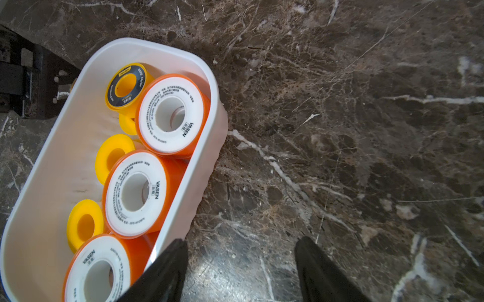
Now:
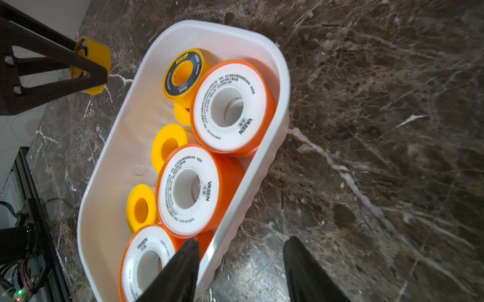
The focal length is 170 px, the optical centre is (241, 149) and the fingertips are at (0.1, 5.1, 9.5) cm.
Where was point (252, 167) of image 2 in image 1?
[192, 163]
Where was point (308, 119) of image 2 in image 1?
[243, 122]
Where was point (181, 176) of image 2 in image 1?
[129, 181]
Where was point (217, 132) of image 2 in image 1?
[163, 137]
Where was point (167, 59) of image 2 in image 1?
[108, 72]
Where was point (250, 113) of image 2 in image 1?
[191, 118]
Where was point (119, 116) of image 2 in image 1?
[54, 130]
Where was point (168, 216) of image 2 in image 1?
[117, 221]
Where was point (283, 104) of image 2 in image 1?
[213, 109]
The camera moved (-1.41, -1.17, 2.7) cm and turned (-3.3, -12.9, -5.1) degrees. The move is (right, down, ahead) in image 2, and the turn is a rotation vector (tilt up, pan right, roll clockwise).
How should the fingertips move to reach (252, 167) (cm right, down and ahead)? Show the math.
Match in image 1: (192, 163)
Lens distortion: small
With the camera's turn undone = (192, 163) rotated by (3.3, 12.9, 5.1) degrees = (231, 150)
Parallax in x = 231 − 252 = -21 px
Pixels from centre = 231 − 241 = -10 px
Depth = (focal length × move right − pixels from centre × move ahead) / parallax = (170 × (-1.41) − (-10) × 2.7) / (-21) = (-239.7 − (-27)) / (-21) = -212.7 / (-21) = 10.1 cm
Right of the camera = (x − centre x) × depth / focal length = (252 − 241) × 10.1 / 170 = 0.7 cm
Down from the camera = (y − centre y) × depth / focal length = (167 − 149) × 10.1 / 170 = 1.1 cm
From the fingertips = (right, down, depth) − fingertips = (0.7, 1.1, 10.1) − (0.1, 5.1, 9.5) = (0.6, -4.0, 0.6) cm
Between the fingers? no
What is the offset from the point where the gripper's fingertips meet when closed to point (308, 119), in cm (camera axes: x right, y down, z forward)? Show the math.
Match in image 1: (243, 122)
Lens distortion: small
With the camera's turn undone = (243, 122) rotated by (3.3, 12.9, 5.1) degrees = (285, 113)
Parallax in x = 285 − 308 = -23 px
Pixels from centre = 285 − 241 = 44 px
Depth = (focal length × move right − pixels from centre × move ahead) / parallax = (170 × (-1.41) − 44 × 2.7) / (-23) = (-239.7 − 118.8) / (-23) = -358.5 / (-23) = 15.6 cm
Right of the camera ≈ 6.2 cm
Down from the camera ≈ -2.6 cm
From the fingertips = (right, down, depth) − fingertips = (6.2, -2.6, 15.6) − (0.1, 5.1, 9.5) = (6.1, -7.7, 6.1) cm
Between the fingers? no
